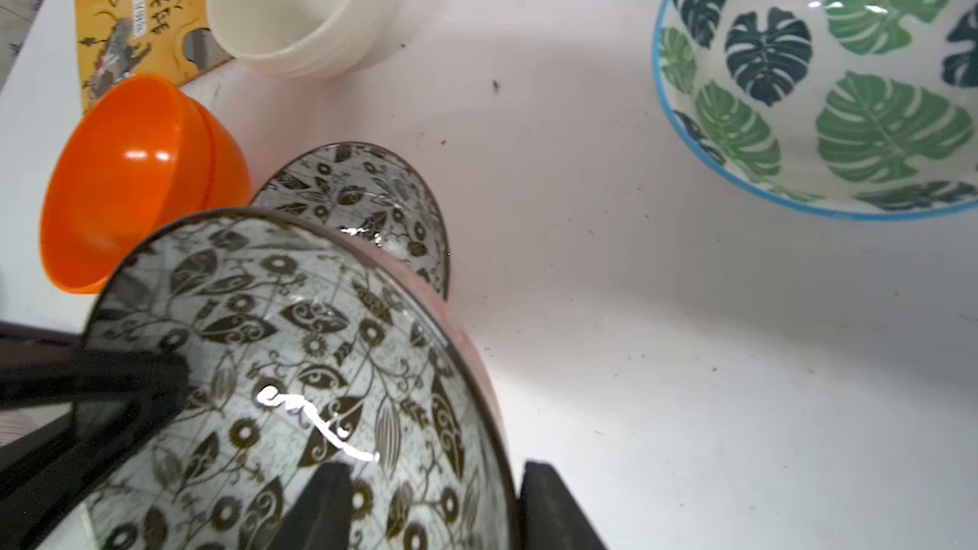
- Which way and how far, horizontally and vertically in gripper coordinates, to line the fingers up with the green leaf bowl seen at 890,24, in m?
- 0.184 meters right / 0.062 meters up
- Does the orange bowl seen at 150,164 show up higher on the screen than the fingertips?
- yes
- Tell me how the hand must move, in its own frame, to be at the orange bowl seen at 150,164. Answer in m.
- 0.172 meters left / 0.025 meters down / 0.220 meters forward
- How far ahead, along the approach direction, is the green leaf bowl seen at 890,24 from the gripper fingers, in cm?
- 14.5 centimeters
